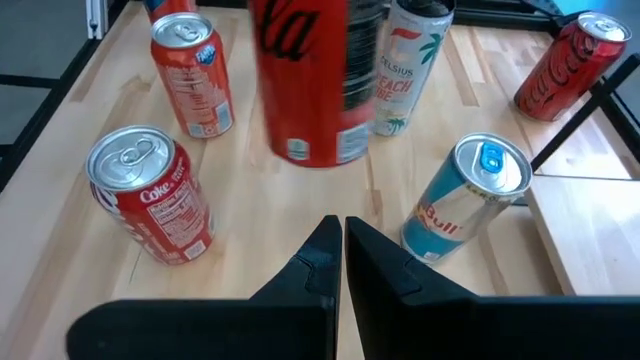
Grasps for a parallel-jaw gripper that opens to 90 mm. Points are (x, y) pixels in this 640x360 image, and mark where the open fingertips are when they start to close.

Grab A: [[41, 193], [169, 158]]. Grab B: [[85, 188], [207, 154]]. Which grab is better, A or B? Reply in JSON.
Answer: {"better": "B", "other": "finger_hits_object"}

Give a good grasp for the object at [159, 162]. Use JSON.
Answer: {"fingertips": [[88, 217], [203, 157]]}

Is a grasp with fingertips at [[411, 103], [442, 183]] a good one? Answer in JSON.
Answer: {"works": false, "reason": "finger_hits_object"}

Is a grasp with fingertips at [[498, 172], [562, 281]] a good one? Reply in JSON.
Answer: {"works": false, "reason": "finger_hits_object"}

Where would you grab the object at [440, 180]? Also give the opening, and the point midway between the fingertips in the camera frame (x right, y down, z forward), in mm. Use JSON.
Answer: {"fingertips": [[430, 157], [519, 219]], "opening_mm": 75, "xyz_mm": [113, 6, 237]}

